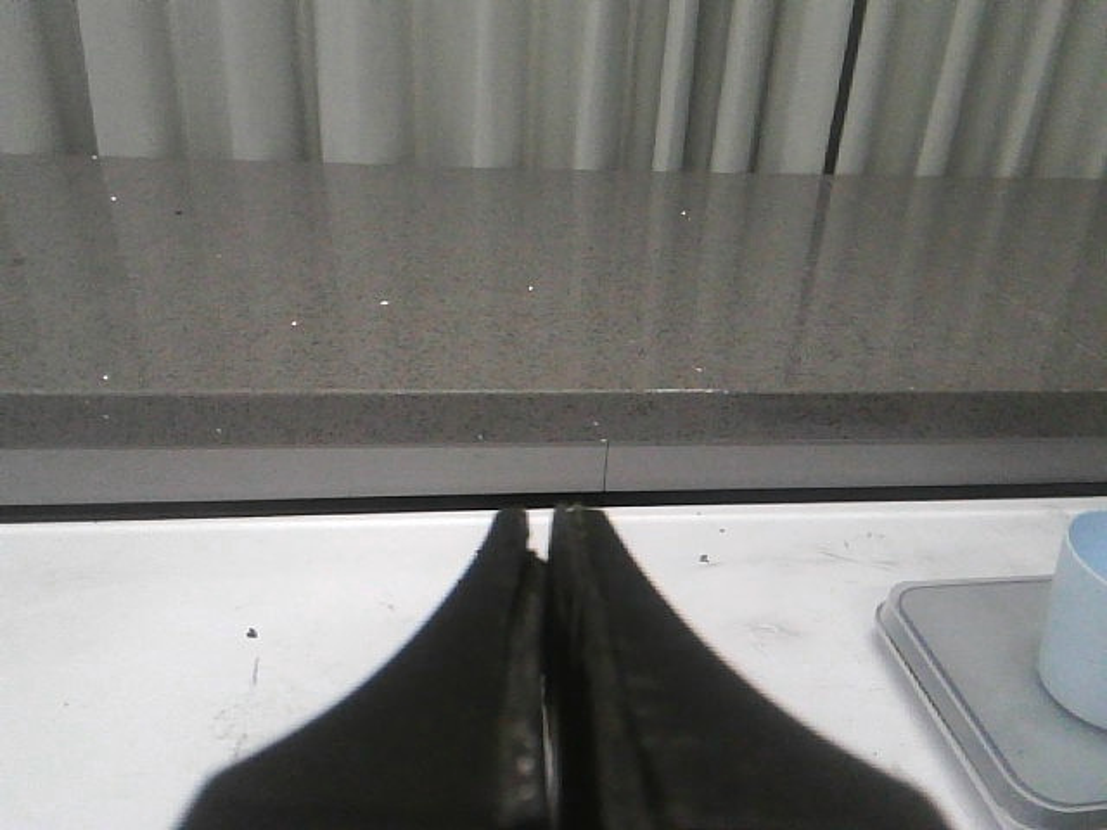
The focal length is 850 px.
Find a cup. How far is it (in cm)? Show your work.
Location: (1075, 640)
Edge pixels: (1072, 521), (1072, 713)
Size in the image = 713 − 521 = 192 px
Real size ≈ 9.0 cm
Depth = focal length × real size ÷ size in the image = 850 × 9.0 ÷ 192 = 39.8 cm
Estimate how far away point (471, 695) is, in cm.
7.3
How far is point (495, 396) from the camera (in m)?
0.551
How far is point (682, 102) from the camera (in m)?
1.095
